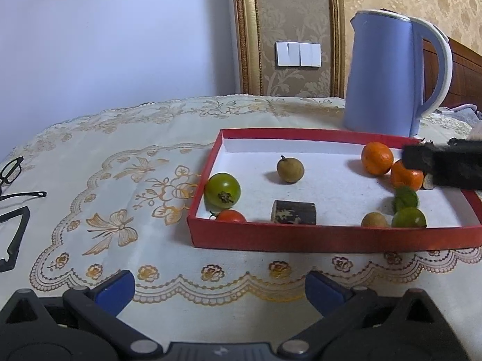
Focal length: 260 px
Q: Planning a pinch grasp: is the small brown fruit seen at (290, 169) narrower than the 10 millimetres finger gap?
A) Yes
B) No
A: B
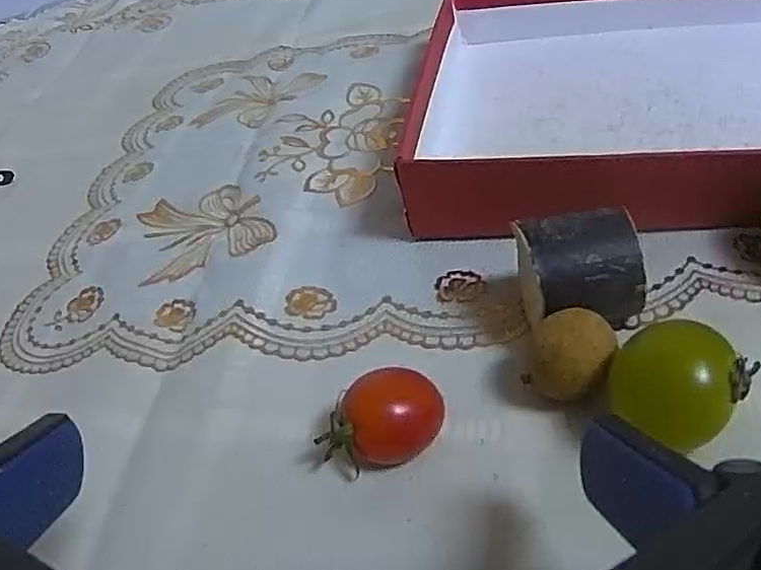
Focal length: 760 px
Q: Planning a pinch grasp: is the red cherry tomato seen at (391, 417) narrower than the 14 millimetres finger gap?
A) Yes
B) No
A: B
